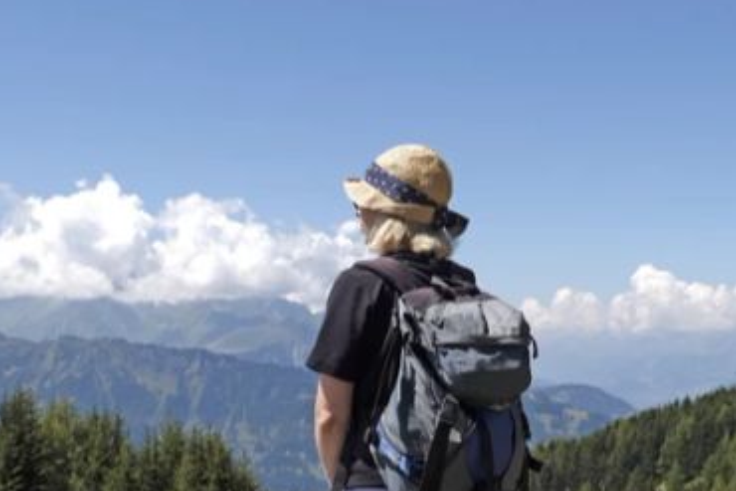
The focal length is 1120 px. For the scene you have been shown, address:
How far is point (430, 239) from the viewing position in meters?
4.22

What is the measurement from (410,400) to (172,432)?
243 feet

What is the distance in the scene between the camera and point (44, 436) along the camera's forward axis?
6968 centimetres

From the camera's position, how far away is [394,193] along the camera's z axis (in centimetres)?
427

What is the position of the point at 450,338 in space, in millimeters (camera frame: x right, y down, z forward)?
(253, 298, 3530)

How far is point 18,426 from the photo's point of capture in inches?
2665

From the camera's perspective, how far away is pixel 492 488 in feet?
11.9

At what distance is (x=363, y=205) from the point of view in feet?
14.2

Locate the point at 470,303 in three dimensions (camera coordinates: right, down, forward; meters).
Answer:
(0.32, 0.19, 3.66)

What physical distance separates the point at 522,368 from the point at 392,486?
588mm

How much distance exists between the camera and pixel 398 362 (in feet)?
12.6

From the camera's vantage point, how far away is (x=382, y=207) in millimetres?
4274

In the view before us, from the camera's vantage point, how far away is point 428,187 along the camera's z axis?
4.29 metres

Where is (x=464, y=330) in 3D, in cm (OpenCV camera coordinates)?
(30, 27, 354)
